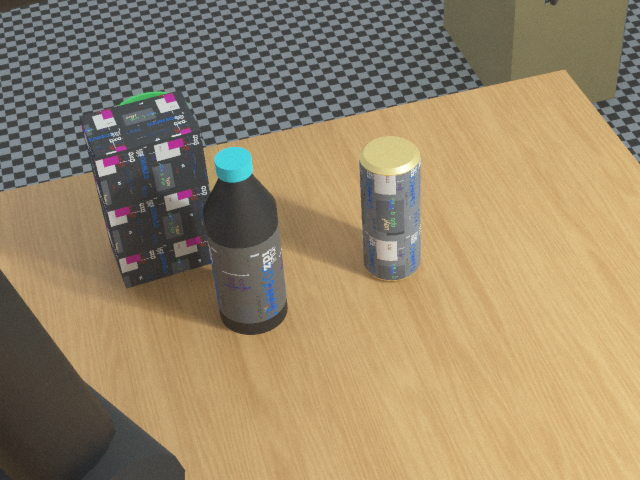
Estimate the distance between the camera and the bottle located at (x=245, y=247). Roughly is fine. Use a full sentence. Seen from the camera, the bottle located at (x=245, y=247) lies at a depth of 0.97 metres.
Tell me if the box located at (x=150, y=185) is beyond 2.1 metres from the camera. no
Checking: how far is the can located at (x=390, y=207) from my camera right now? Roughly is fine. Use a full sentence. Relative to the camera, the can located at (x=390, y=207) sits at a depth of 1.02 metres.
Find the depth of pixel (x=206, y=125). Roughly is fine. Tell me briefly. The camera is separated from pixel (x=206, y=125) by 2.53 metres.
